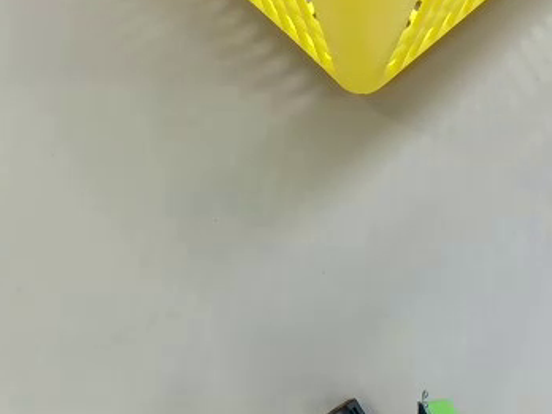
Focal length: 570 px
Is it the case that the spot at pixel (76, 38) lies farther from the camera than the spot at pixel (141, 405)? Return a boolean.

True

Tell me how far into the scene the spot at pixel (324, 102) sits, measured from the camera. Round it. Spell it out.

Ten inches.

How far into the scene is the spot at pixel (80, 213), counting from the camera? Round it. Spell it out.

Ten inches.

Work out how far the spot at pixel (65, 186) is from the camera's viewpoint. Round it. Spell it out.

Eleven inches.

